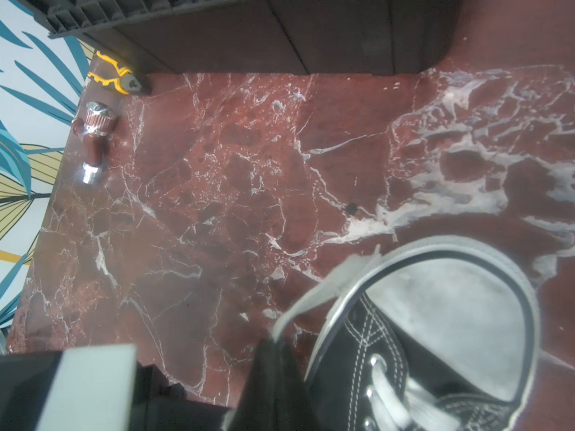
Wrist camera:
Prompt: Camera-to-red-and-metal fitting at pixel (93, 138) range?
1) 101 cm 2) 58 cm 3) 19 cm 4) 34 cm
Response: 4

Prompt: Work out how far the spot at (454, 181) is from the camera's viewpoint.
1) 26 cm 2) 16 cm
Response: 2

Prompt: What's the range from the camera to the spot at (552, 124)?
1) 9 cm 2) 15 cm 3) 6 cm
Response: 2

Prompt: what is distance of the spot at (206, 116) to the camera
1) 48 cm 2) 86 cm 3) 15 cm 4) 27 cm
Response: 4

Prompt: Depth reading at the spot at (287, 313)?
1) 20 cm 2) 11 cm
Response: 1

